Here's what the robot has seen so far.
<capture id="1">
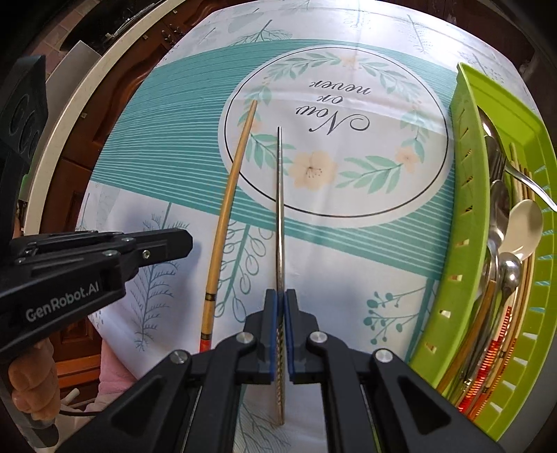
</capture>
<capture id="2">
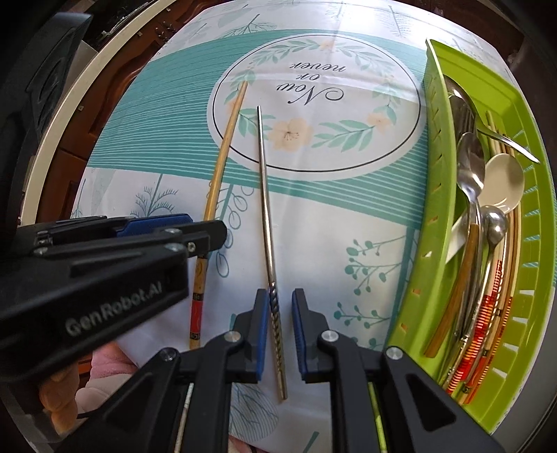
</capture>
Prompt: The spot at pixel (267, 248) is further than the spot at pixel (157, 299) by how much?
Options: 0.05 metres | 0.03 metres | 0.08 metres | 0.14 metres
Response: 0.08 metres

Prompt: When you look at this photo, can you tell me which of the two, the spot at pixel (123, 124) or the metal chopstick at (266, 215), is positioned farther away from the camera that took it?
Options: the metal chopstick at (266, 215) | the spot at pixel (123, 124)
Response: the spot at pixel (123, 124)

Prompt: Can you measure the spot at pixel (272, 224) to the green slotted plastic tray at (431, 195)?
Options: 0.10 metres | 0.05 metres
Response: 0.10 metres

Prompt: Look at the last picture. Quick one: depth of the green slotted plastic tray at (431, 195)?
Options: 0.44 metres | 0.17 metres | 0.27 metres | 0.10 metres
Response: 0.10 metres

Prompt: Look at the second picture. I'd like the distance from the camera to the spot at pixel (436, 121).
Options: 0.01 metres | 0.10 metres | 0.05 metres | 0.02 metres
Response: 0.10 metres

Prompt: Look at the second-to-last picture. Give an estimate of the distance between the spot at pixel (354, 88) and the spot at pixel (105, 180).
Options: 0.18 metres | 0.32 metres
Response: 0.32 metres

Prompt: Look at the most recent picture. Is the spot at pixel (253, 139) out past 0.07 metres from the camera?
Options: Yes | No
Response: Yes

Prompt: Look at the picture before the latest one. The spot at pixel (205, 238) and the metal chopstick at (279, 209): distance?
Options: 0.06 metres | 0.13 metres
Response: 0.06 metres

